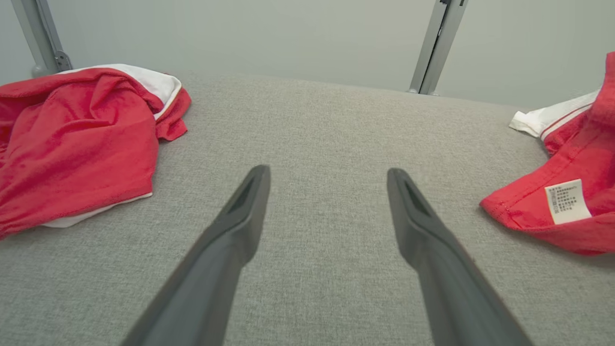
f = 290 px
### Relative to the photo, should the garment seen at x=65, y=129 be pushed down or up so it arrives at the label?
down

### To get to the label, must the garment seen at x=65, y=129 move right or left in the picture?
right

### Suppose the fingers open to 6 cm. Is the label too wide to slip between them? Write 1 for yes and 0 for no.
0

